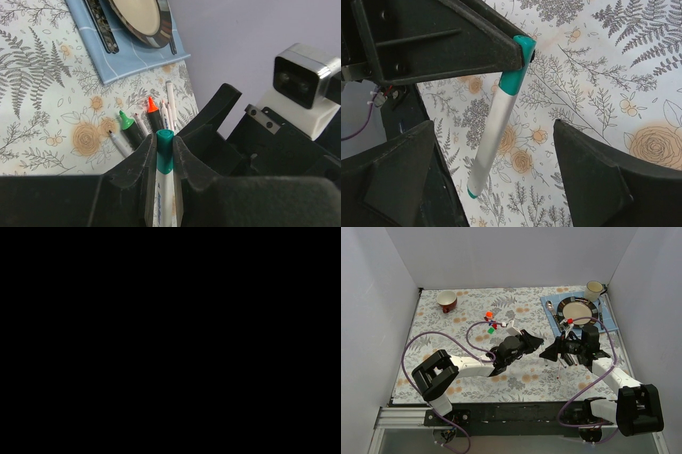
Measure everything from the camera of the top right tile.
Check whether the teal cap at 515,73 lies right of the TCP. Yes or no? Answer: yes
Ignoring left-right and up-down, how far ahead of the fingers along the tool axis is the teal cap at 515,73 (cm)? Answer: 0.5 centimetres
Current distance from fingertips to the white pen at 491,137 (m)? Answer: 0.012 metres
